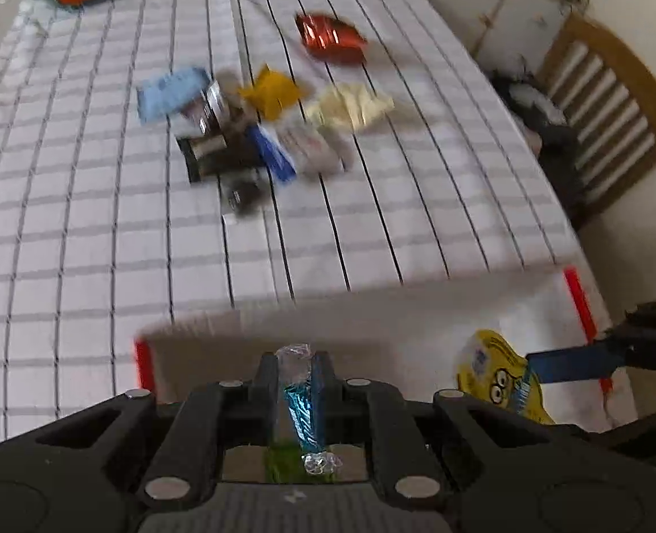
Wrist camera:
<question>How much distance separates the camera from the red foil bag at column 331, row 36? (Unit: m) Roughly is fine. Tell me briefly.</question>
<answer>0.42 metres, roughly.</answer>
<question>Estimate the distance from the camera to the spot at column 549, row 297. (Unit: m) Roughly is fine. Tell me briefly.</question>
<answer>0.29 metres.</answer>
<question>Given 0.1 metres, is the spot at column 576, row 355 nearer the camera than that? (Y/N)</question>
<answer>N</answer>
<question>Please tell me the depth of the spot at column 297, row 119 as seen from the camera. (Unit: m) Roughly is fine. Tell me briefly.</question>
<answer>About 0.42 metres from the camera.</answer>
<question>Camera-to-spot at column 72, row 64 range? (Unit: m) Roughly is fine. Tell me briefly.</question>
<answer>About 0.41 metres.</answer>
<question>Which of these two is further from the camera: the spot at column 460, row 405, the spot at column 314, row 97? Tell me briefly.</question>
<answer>The spot at column 314, row 97 sits farther back.</answer>
